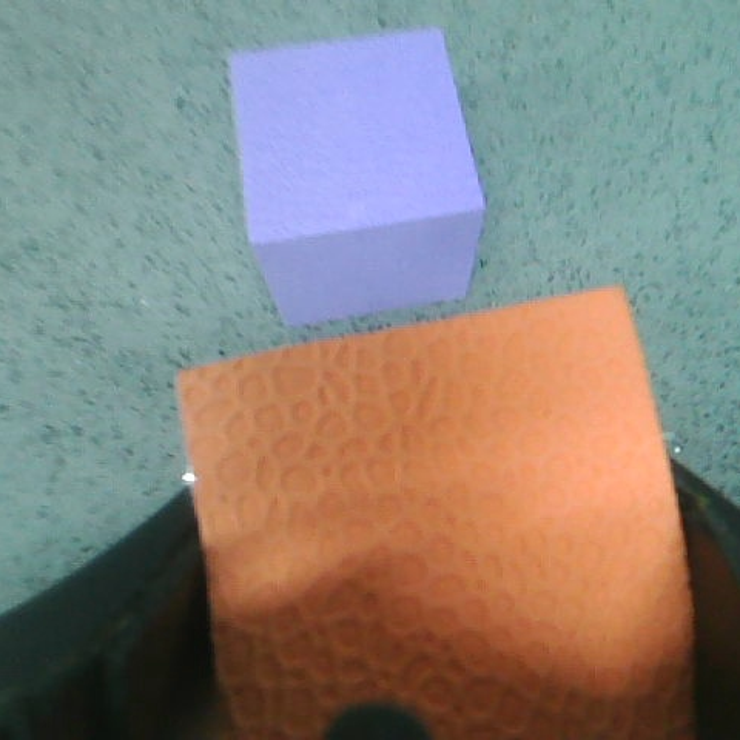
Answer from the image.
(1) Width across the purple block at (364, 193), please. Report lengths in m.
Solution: Roughly 0.058 m
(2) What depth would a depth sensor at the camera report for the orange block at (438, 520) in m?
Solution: Roughly 0.093 m
